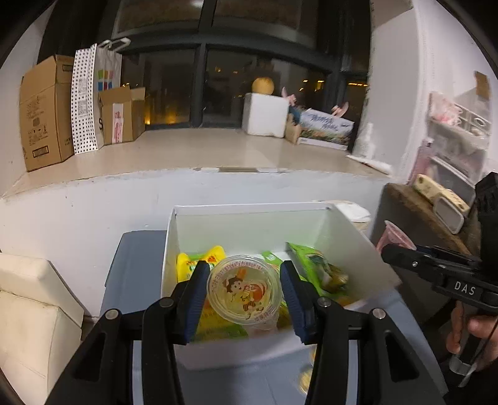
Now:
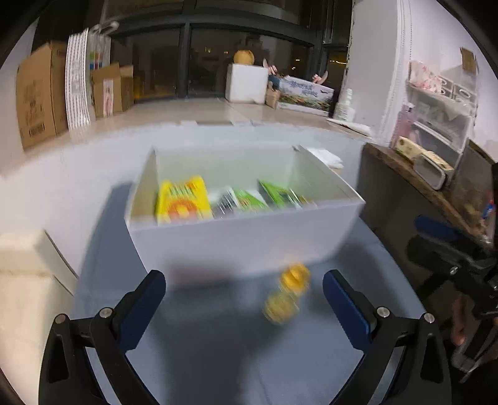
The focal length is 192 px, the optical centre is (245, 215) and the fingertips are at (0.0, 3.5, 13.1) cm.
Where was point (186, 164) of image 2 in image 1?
[210, 225]
